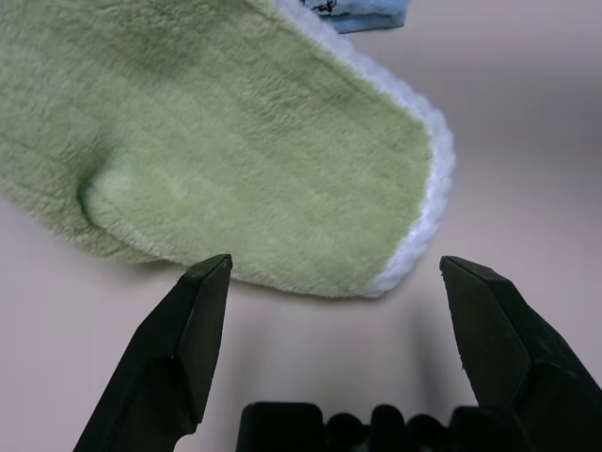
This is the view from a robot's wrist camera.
[request] camera to the spot at pixel (160, 368) distance pls
[reply] 2.8 inches
[request] What's the distance from my viewpoint to the spot at pixel (509, 167)?
[reply] 8.1 inches
[request] What's the distance between the spot at pixel (176, 270) and the spot at pixel (512, 88)?
[reply] 9.6 inches
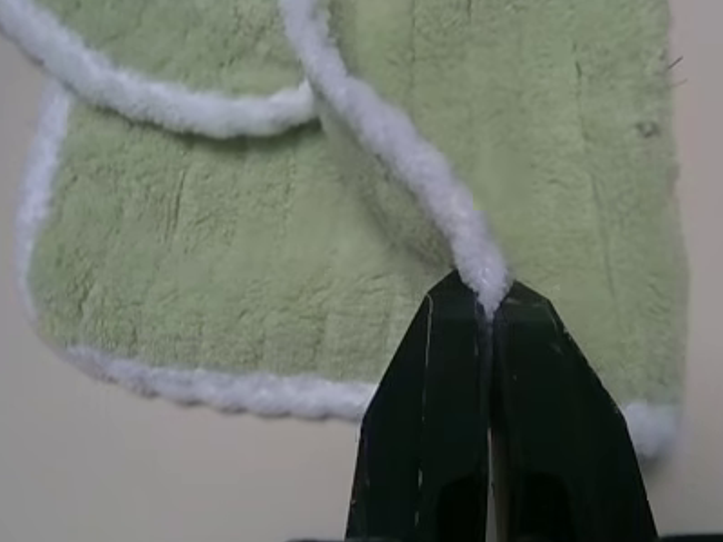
[request] camera to the spot at pixel (263, 77) distance pls
[reply] 6.0 inches
[request] What's the distance from my viewpoint to the spot at pixel (290, 2)?
[reply] 5.9 inches
[request] What's the distance between the spot at pixel (77, 316) and the spot at pixel (290, 2)?
[reply] 3.3 inches
